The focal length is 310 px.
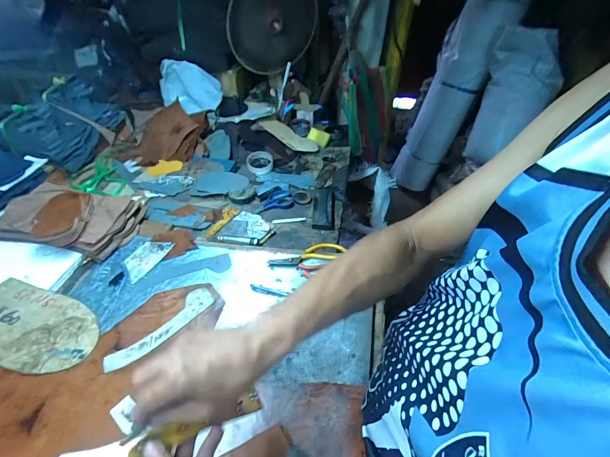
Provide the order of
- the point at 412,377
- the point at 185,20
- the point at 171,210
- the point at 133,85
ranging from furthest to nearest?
the point at 133,85, the point at 185,20, the point at 171,210, the point at 412,377

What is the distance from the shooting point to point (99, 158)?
3.417 ft

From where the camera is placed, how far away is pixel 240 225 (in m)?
0.795

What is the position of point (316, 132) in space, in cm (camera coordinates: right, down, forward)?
(4.0, -34.2, 109.9)

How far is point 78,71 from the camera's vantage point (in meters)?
1.228

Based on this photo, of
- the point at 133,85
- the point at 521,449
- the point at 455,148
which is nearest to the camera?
the point at 521,449

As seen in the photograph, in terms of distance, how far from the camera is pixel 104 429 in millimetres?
457

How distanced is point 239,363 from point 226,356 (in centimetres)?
1.4

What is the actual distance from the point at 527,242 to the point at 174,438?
0.368 meters

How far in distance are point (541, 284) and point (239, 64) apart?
118.8 cm

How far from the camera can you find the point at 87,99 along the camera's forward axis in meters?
1.077

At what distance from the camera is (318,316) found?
332 mm

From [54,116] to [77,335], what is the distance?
30.35 inches

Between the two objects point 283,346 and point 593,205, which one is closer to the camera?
point 593,205

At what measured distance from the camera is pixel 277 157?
1052mm

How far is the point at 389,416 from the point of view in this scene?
0.352 meters

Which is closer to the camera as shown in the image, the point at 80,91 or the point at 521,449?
the point at 521,449

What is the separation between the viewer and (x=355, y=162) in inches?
45.48

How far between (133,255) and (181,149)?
474mm

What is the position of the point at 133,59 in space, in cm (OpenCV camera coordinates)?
(-70.8, -69.8, 127.1)

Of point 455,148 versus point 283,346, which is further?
point 455,148

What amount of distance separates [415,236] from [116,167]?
1.025 m

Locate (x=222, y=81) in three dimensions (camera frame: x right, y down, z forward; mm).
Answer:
(-309, -555, 1164)
